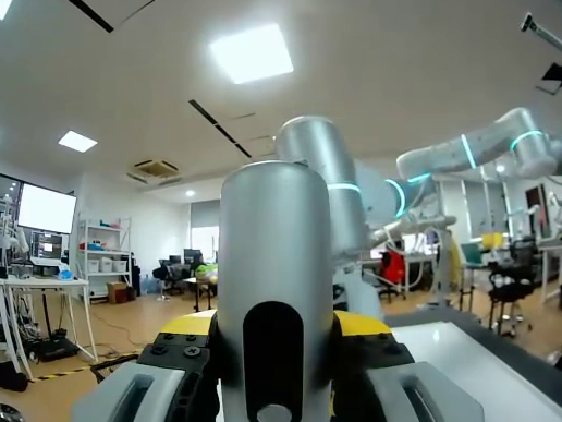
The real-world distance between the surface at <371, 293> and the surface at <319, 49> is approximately two hundred ten centimetres.
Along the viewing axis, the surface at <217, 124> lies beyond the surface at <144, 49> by one hundred forty-two centimetres.
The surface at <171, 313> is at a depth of three hundred twenty centimetres.
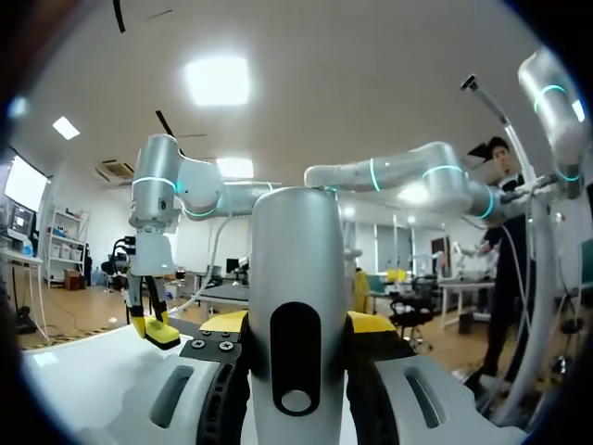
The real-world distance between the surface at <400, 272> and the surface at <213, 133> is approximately four hundred seventy centimetres.
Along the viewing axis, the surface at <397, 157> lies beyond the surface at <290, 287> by forty centimetres.
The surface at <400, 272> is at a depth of four hundred twenty-two centimetres.
